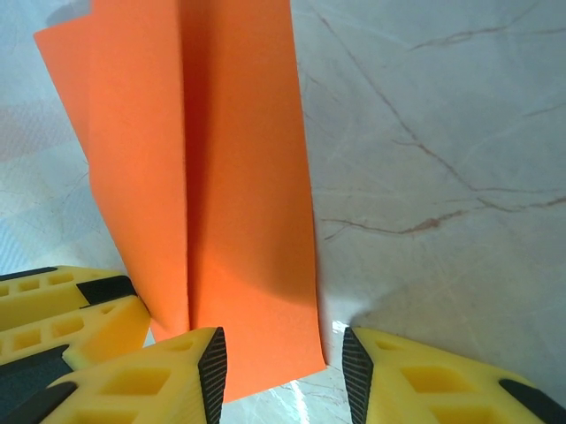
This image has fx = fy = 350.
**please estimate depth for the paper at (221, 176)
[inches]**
~3.6 in.

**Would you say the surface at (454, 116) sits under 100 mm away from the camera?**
Yes.

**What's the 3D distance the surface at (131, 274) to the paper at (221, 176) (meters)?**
~0.084 m.

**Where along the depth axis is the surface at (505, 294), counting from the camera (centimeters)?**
~6.2 cm.

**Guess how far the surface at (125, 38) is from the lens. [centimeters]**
~8.9 cm.

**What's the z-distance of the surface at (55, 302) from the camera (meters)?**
~0.149 m.

